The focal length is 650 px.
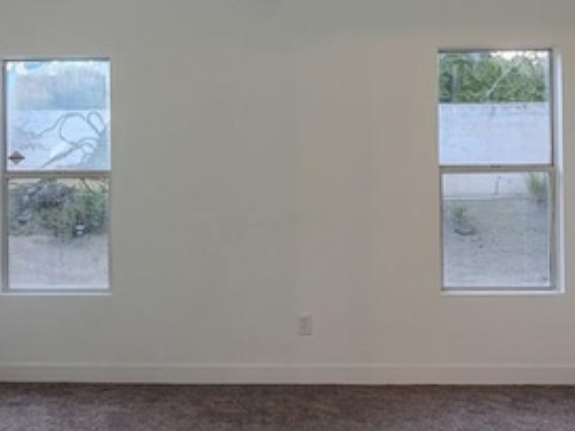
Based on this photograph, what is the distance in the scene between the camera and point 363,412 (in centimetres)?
354

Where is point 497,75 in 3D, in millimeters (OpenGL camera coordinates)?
(1301, 877, -4163)

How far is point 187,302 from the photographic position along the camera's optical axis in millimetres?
4108

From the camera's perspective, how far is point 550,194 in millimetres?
4192

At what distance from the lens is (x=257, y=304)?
162 inches

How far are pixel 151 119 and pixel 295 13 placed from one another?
3.69 feet

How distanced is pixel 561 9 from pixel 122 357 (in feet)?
11.4

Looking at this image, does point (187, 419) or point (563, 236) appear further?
point (563, 236)

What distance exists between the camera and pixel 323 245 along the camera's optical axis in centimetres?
409

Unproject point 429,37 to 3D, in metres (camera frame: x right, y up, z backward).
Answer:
(0.87, 1.10, -4.09)

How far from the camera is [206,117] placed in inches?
161

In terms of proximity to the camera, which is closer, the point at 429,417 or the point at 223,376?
the point at 429,417

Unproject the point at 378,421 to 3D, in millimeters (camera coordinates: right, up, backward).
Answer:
(462, -1061, -3406)

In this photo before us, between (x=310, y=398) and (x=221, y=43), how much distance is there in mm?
2229

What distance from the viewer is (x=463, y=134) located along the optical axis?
4160mm

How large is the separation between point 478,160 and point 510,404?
1468 mm

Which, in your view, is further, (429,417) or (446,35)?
(446,35)

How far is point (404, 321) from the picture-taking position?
409 cm

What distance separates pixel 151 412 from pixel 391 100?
232 centimetres

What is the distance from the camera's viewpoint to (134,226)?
4.09 metres

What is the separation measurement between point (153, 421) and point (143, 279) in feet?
3.30
